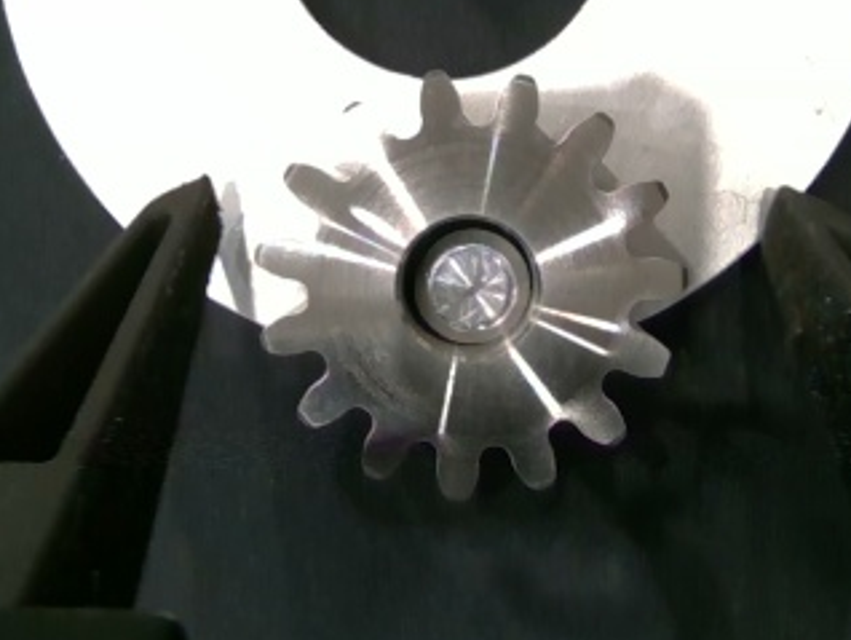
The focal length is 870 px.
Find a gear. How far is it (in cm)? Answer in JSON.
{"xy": [477, 279], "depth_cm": 10.8}
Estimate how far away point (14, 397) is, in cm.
8.6
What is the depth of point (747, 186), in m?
0.14
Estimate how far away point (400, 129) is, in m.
0.13
